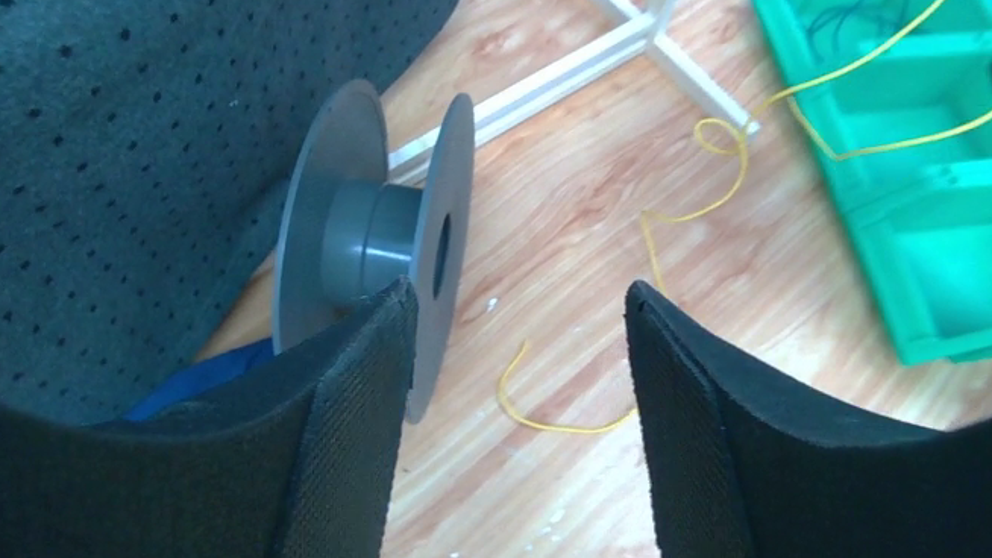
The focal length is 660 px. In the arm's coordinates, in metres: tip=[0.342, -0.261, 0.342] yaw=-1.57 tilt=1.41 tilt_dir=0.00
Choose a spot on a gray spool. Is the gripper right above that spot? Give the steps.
Gray spool: pixel (373, 240)
Spot straight below the gripper: (512, 491)
Gap right in the image ≈ -0.074 m
Gap up in the image ≈ 0.098 m
Image right, in the arm's axes = (cos(yaw), sin(yaw)) = (cos(-1.57), sin(-1.57)) = (0.001, -1.000)
Image up, in the arm's axes = (-sin(yaw), cos(yaw)) = (1.000, 0.001)
Move = gap right × image right + gap up × image up = -0.074 × (0.001, -1.000) + 0.098 × (1.000, 0.001) = (0.098, 0.074) m
Goal = tip + move = (0.342, -0.261) + (0.098, 0.074) = (0.440, -0.187) m
Length of the move = √(0.098² + 0.074²) = 0.123 m
Lined up (within 0.02 m)? 0.123 ≥ 0.02, so no
